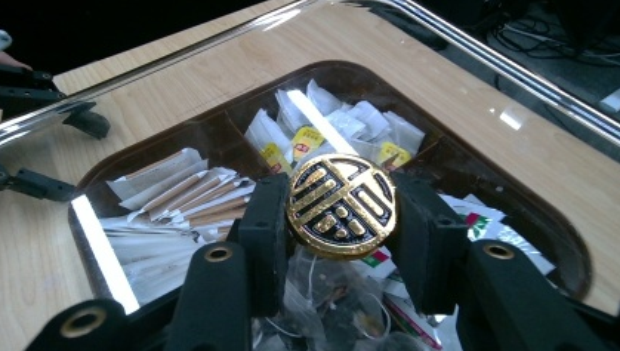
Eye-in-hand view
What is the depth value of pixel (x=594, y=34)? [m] Depth: 1.281 metres.
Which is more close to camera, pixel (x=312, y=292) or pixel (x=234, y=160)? I'd say pixel (x=312, y=292).
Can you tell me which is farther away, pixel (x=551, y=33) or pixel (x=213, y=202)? It's pixel (x=551, y=33).
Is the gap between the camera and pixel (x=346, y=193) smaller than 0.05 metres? No
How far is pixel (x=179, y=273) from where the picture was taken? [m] Pixel (x=179, y=273) sits about 0.189 metres away.
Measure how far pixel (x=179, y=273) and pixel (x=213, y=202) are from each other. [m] My estimate is 0.059 metres.
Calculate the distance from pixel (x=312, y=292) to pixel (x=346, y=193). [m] 0.109 metres or so.
